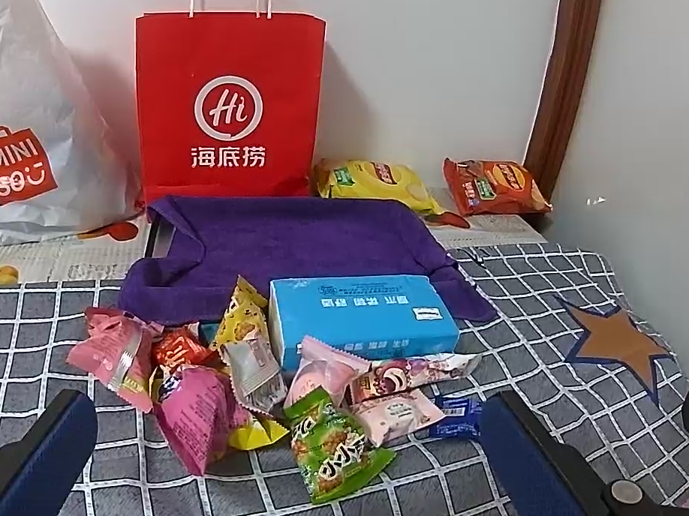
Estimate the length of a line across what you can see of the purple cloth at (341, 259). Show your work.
Real span ≈ 34.5 cm
Endpoints: (135, 262), (453, 258)
Apparent span = √((453 − 135)² + (262 − 258)²) = 318 px
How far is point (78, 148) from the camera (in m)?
0.496
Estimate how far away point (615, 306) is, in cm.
51.4
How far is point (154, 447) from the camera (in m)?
0.320
